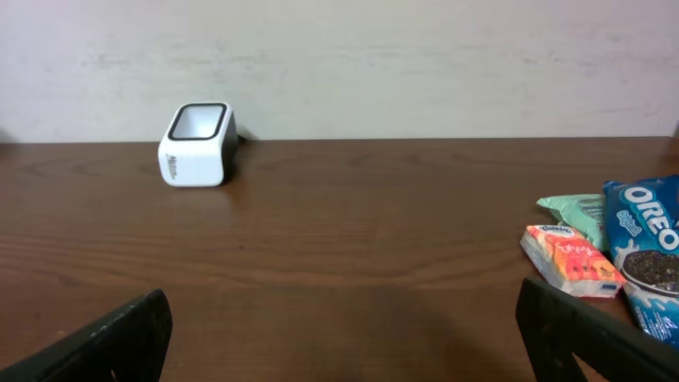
How far is the packet at (642, 206) from the end of the gripper fingers?
A: 1040 mm
B: 630 mm
C: 382 mm
D: 1716 mm
C: 382 mm

